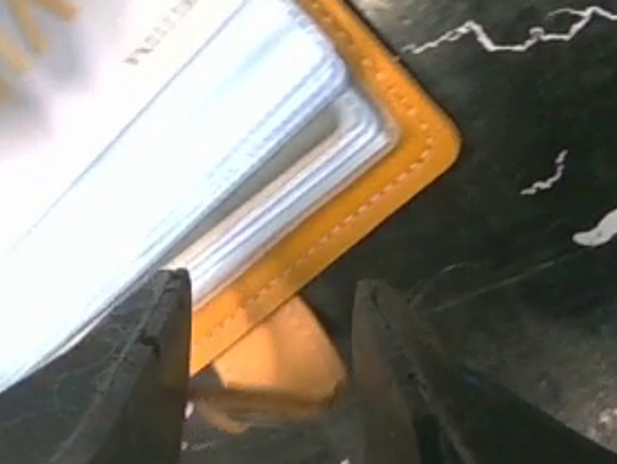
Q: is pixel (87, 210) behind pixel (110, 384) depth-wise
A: Yep
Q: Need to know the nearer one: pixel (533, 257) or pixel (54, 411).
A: Pixel (54, 411)
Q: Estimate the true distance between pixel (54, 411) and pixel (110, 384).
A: 0.8 centimeters
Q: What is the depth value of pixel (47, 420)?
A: 8.8 centimeters
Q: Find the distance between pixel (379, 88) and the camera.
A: 15.2 centimeters
